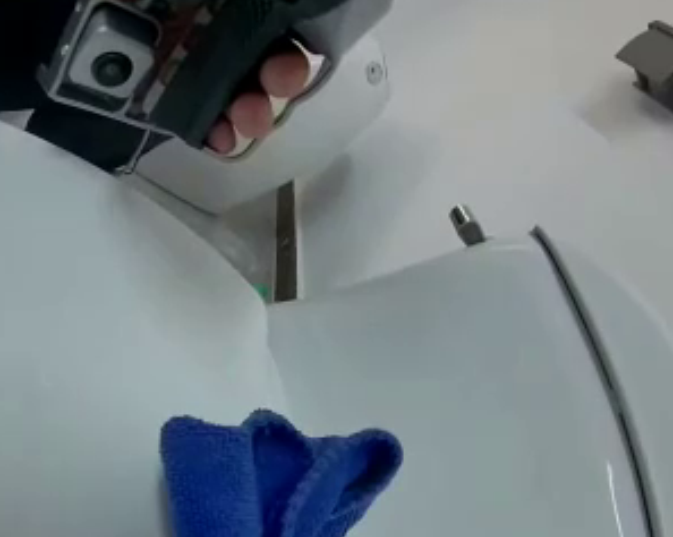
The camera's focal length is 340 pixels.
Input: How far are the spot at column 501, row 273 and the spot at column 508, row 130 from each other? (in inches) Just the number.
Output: 28.1
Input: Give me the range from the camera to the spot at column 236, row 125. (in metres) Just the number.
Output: 0.124
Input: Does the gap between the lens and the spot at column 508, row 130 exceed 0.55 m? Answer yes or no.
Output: Yes
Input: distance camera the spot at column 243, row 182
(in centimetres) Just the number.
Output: 94.6
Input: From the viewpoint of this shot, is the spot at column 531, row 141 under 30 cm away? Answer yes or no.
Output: No
